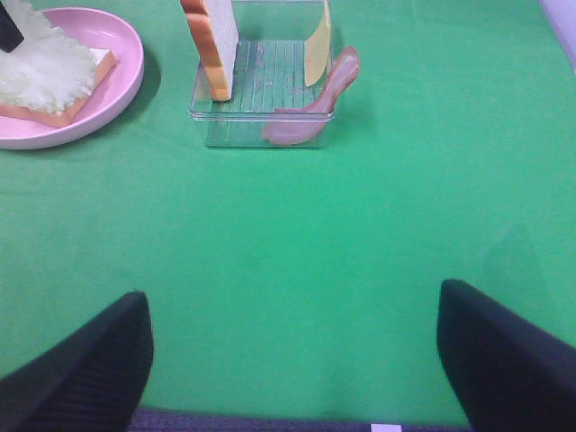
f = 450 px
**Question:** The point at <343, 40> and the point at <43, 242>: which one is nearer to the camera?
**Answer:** the point at <43, 242>

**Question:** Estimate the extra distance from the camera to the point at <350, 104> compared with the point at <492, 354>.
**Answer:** about 37.2 cm

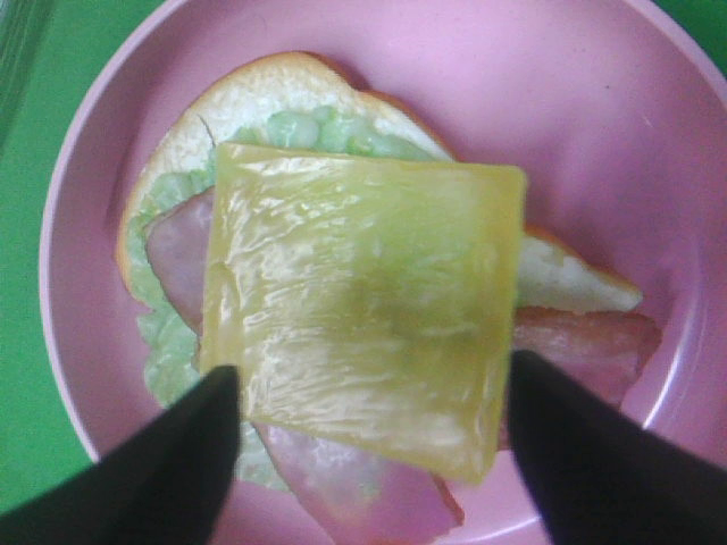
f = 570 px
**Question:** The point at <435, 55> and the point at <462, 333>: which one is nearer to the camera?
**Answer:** the point at <462, 333>

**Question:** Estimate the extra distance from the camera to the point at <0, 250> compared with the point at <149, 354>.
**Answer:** about 3.3 cm

